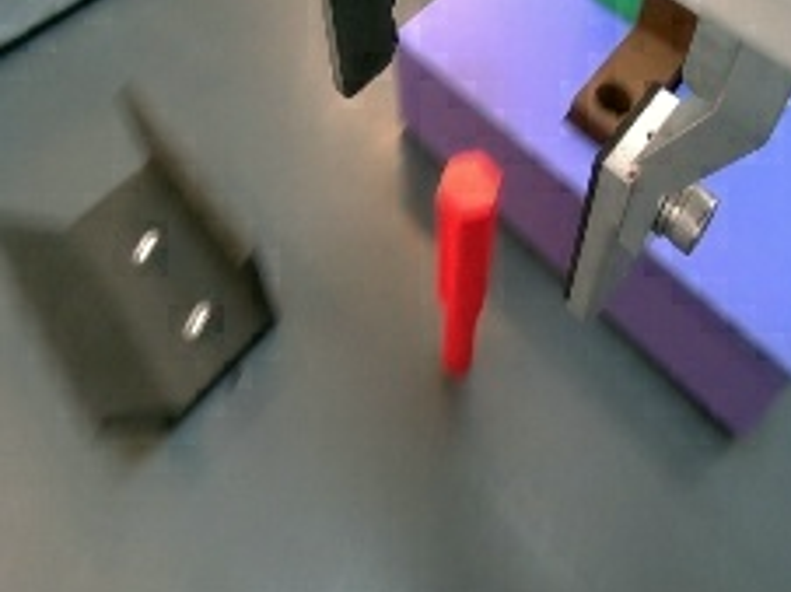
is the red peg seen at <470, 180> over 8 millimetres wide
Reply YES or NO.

YES

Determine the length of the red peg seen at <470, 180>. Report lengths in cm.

~9.0 centimetres

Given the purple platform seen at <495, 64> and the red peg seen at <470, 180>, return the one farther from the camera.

the purple platform

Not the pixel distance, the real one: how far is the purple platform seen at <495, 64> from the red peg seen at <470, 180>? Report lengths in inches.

~4.5 inches

